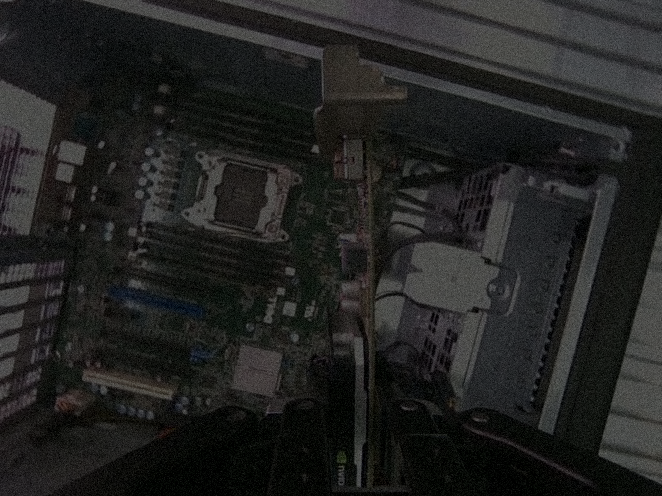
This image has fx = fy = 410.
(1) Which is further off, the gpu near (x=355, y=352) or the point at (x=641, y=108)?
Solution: the point at (x=641, y=108)
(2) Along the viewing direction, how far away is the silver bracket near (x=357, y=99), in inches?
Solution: 4.8 inches
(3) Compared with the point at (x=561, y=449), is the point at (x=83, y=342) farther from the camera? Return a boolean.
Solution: true
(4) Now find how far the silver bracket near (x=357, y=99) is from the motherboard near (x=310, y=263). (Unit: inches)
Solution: 10.9 inches
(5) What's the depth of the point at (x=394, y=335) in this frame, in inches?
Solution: 16.2 inches
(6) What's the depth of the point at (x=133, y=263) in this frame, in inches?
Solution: 15.2 inches
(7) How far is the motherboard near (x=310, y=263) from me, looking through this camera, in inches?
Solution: 15.4 inches
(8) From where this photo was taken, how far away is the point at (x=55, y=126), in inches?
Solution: 13.6 inches
